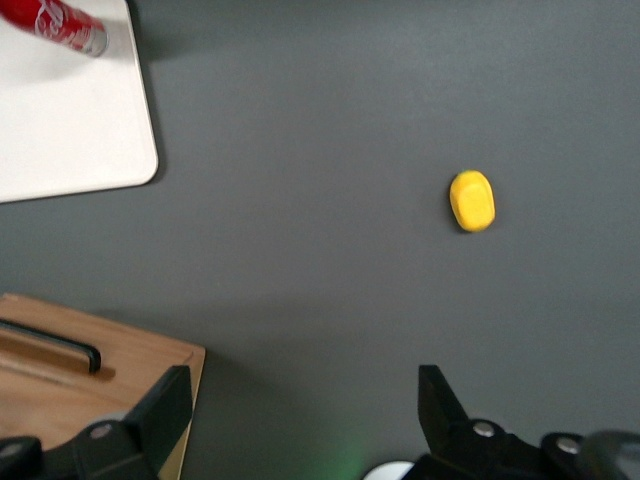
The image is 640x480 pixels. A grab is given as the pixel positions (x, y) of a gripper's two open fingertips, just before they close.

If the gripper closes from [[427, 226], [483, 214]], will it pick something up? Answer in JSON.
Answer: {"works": false, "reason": "finger_hits_object"}

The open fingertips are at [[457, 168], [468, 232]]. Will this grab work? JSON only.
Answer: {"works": true}

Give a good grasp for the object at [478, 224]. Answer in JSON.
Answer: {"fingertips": [[442, 208], [494, 192]]}

